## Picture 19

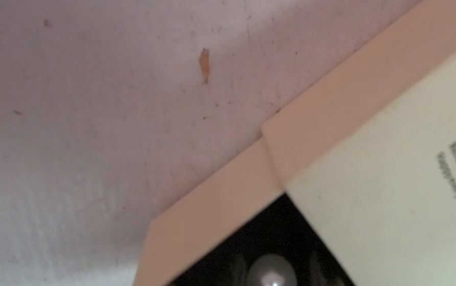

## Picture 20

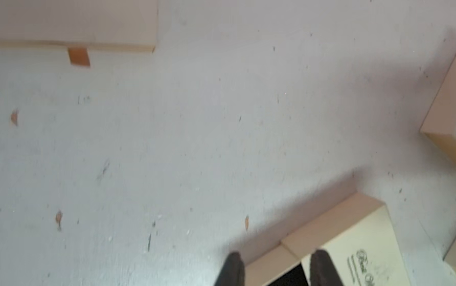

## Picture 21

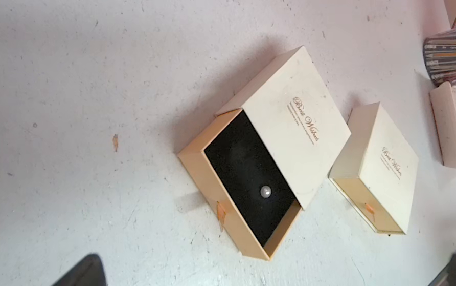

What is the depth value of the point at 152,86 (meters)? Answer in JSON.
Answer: {"value_m": 0.242}
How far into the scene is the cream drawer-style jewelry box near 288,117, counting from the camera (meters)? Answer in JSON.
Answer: {"value_m": 0.268}
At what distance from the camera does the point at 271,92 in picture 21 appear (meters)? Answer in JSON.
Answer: {"value_m": 0.261}
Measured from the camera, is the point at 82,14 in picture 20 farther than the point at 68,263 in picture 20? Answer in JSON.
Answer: {"value": false}
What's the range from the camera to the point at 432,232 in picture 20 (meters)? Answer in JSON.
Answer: {"value_m": 0.319}
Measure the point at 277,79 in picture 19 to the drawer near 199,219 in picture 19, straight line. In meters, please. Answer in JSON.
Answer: {"value_m": 0.043}
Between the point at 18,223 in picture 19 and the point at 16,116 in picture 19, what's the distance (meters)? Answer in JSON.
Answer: {"value_m": 0.031}
